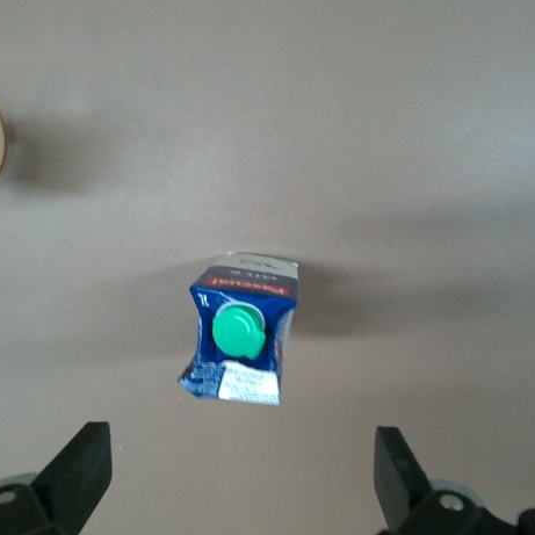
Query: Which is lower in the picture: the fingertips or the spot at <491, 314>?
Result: the fingertips
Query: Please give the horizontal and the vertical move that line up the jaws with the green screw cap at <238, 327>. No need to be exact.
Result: left by 0 inches, then up by 1 inch
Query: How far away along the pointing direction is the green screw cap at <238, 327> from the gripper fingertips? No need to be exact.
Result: about 5 inches
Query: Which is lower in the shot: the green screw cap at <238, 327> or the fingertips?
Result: the fingertips
